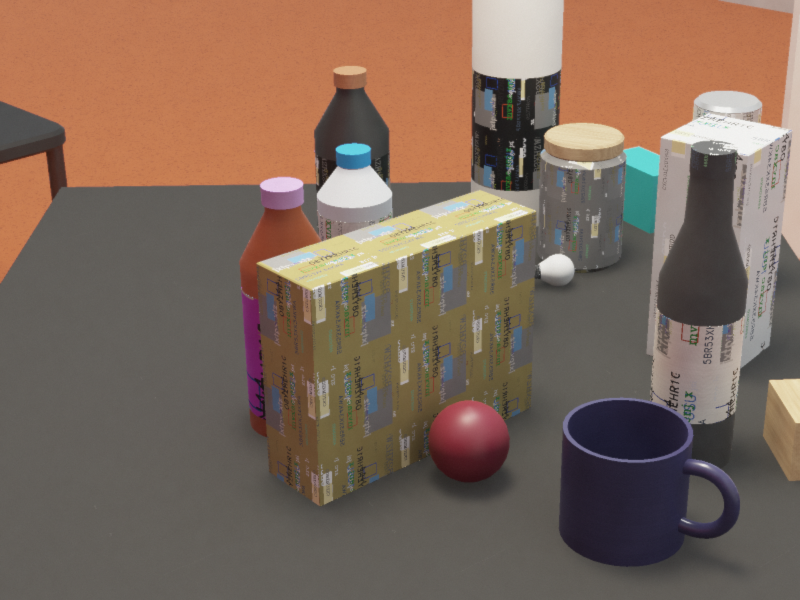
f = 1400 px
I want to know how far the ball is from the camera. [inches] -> About 37.4 inches.
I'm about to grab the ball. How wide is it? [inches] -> 2.2 inches wide.
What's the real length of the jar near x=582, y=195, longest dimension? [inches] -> Best guess, 5.5 inches.
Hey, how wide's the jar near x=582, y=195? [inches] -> I'd say 3.0 inches.
